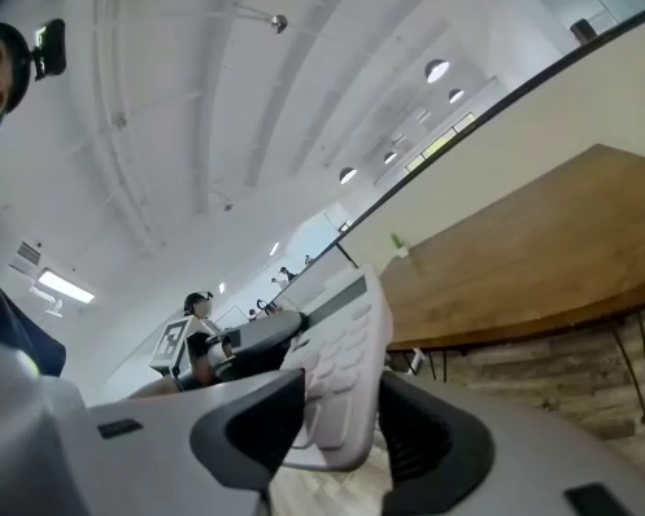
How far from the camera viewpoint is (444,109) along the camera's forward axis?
4.164 meters

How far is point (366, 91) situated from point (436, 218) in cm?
478.5

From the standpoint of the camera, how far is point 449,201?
676 millimetres

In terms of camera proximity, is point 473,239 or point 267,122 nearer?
point 473,239

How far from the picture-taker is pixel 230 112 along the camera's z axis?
2623 millimetres

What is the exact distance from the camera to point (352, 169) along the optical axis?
15.109 feet

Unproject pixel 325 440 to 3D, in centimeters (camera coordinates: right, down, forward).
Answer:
(-0.1, 9.3, 7.7)

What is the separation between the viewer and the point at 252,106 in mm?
2805

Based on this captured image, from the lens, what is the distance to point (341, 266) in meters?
1.308

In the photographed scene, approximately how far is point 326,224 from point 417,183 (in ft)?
17.498

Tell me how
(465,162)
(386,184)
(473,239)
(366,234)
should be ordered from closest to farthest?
(473,239)
(465,162)
(366,234)
(386,184)

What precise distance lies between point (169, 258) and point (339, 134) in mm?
5062

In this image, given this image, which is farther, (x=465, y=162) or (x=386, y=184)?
(x=386, y=184)

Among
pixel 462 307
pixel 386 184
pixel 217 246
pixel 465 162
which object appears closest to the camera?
pixel 462 307

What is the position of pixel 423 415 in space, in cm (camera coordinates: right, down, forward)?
(3.7, 5.9, 5.4)

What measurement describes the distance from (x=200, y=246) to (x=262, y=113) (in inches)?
122.65

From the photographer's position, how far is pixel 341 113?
405.8cm

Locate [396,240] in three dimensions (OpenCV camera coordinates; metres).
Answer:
(0.336, -0.083, 0.857)

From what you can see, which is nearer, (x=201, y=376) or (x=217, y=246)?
(x=201, y=376)

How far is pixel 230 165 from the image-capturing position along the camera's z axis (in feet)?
11.823

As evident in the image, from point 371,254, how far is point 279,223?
4.535m

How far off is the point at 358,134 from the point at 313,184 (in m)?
1.911

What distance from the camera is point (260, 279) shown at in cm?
573.2
